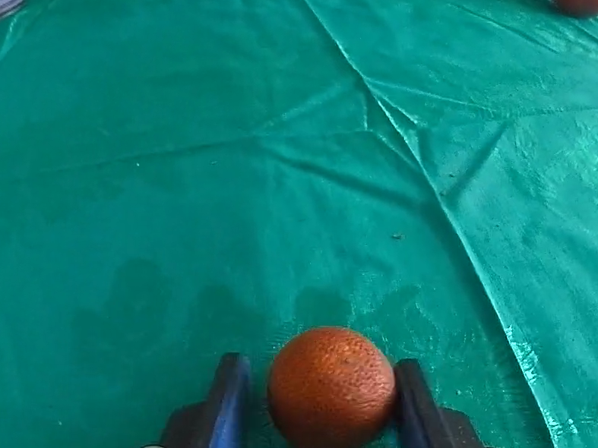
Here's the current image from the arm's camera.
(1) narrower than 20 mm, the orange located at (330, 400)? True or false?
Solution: false
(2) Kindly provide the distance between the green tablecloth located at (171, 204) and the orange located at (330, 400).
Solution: 102 mm
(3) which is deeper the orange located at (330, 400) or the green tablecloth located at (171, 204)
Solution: the green tablecloth
